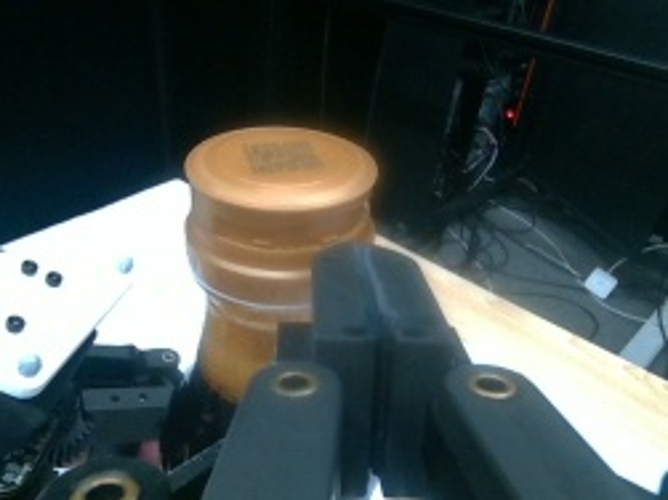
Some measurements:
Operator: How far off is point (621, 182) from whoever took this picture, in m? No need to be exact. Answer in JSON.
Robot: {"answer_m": 1.6}
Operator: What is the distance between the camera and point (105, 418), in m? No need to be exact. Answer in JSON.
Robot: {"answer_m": 0.2}
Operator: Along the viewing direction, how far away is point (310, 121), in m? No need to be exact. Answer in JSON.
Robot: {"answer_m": 1.4}
